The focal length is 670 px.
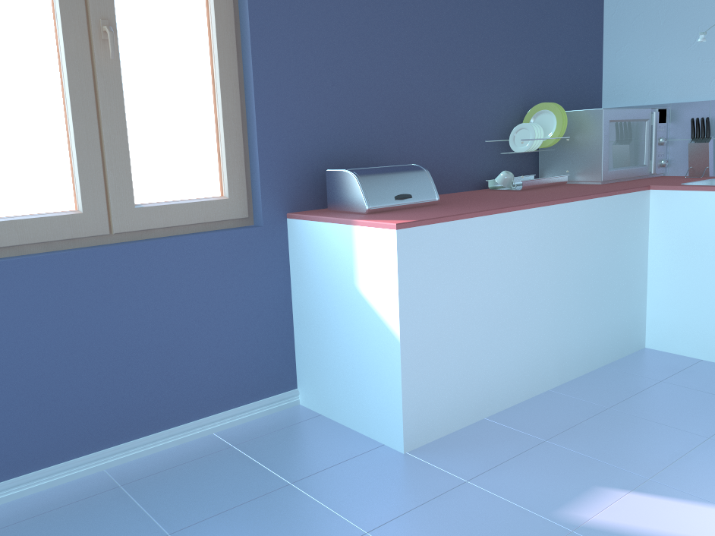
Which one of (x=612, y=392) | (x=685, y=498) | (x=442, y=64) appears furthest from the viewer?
(x=442, y=64)

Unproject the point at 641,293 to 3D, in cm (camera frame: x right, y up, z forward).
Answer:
(129, -11, 306)

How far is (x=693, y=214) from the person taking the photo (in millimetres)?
2881

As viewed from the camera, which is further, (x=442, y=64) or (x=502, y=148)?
(x=502, y=148)

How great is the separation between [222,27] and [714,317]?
2310 millimetres

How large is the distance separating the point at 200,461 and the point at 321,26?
5.29 ft

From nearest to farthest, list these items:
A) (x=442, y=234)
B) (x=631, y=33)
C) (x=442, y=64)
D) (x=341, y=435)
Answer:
(x=442, y=234)
(x=341, y=435)
(x=442, y=64)
(x=631, y=33)

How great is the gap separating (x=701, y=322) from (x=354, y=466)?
1743 mm

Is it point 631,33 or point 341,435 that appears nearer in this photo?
point 341,435

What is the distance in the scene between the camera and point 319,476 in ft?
6.77

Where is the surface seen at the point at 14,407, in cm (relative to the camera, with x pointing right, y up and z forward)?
(-101, -41, 198)

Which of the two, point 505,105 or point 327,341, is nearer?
point 327,341

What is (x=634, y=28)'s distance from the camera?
3556 millimetres

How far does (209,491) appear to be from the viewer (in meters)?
2.00

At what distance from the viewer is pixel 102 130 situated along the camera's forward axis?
82.2 inches

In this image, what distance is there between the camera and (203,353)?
7.73 feet

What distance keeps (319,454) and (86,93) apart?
1353 millimetres

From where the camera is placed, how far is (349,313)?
2.30 m

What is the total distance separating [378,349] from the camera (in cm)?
221

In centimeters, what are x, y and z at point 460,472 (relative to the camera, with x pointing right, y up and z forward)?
(31, -62, 205)

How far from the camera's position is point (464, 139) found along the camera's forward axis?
10.1 feet

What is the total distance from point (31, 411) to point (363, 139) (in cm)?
154

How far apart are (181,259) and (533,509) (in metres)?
1.34
